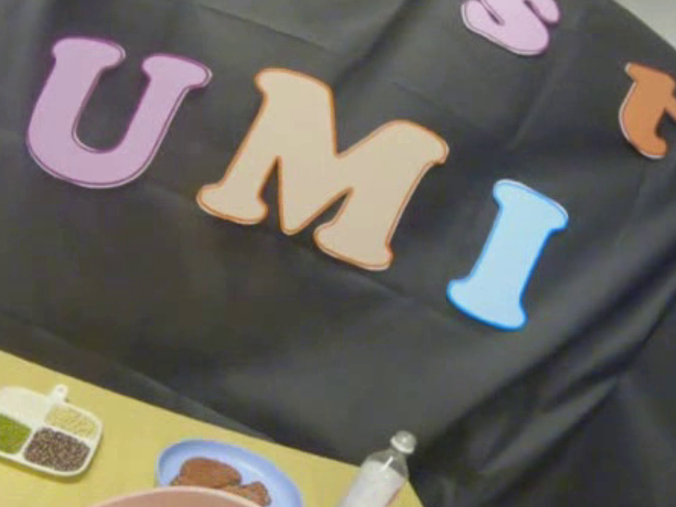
I'd like to know the distance between the small bottle near (370, 492) and the blue plate near (230, 477).

That's roughly 0.197 m.

Depth of the blue plate near (230, 477) from the viewer?

Roughly 0.599 m from the viewpoint.

Point (644, 206) is less than 1.9 m from camera, true?

Yep.

